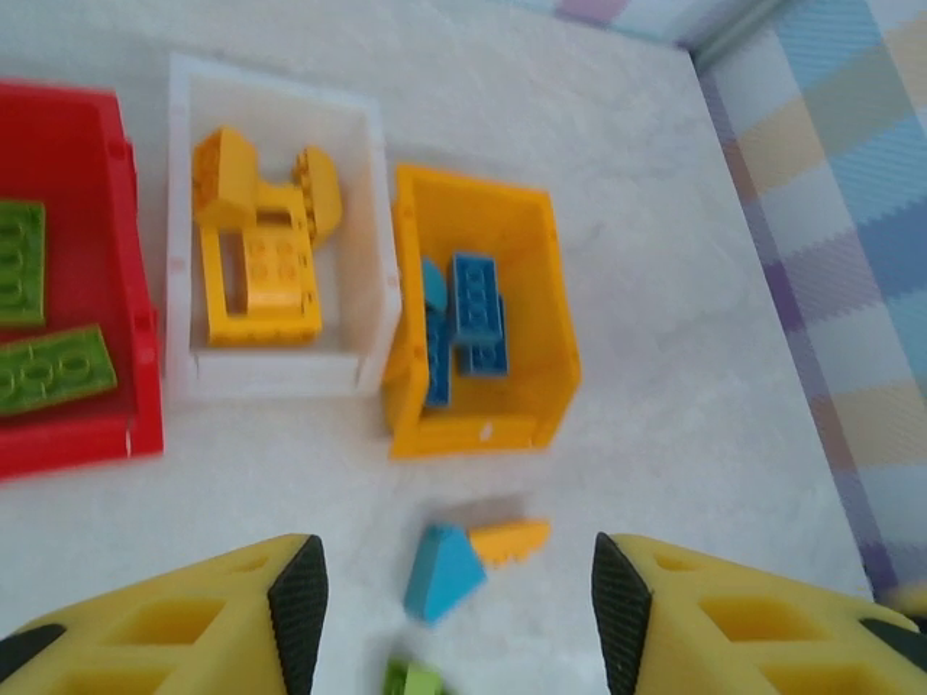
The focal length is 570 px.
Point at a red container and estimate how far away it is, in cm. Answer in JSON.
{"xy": [65, 151], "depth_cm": 29.5}
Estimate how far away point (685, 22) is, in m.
0.688
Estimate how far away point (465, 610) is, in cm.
37.5
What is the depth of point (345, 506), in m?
0.357
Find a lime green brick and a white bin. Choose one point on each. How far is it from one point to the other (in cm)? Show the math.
Lime green brick: pixel (60, 368), depth ≈ 28.3 cm
White bin: pixel (284, 116), depth ≈ 34.6 cm
Offset in the image plane ≈ 17.9 cm
Depth offset = 34.6 - 28.3 = 6.3 cm
Straight-line distance = √(offset in the image plane² + depth offset²) = √(17.9² + 6.3²) = 19.0 cm
